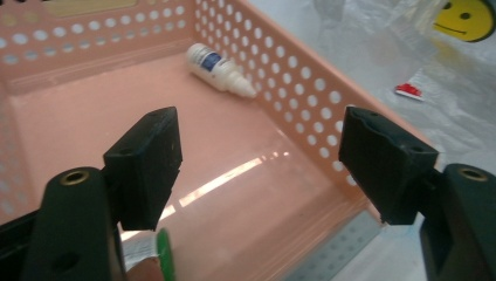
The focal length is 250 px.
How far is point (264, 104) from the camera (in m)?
0.246
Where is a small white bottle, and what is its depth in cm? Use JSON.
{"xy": [212, 67], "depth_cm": 24.5}
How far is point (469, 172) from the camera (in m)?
0.070
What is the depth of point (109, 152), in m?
0.073
